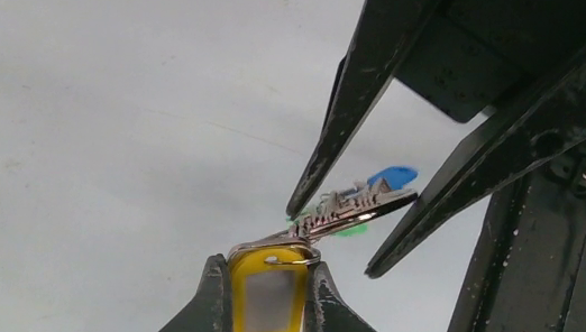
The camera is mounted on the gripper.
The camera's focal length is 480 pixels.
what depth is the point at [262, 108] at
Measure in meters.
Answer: Judging by eye, the point at [262, 108] is 0.488 m from the camera.
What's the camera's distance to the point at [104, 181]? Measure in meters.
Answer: From the viewpoint of this photo, the point at [104, 181] is 0.450 m away.
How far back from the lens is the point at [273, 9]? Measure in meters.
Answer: Along the camera's viewing axis, the point at [273, 9] is 0.541 m out.
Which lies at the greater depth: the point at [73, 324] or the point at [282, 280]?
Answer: Looking at the point at [73, 324] and the point at [282, 280], the one further back is the point at [73, 324].
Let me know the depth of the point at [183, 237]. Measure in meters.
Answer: The point at [183, 237] has a depth from the camera of 0.430 m.
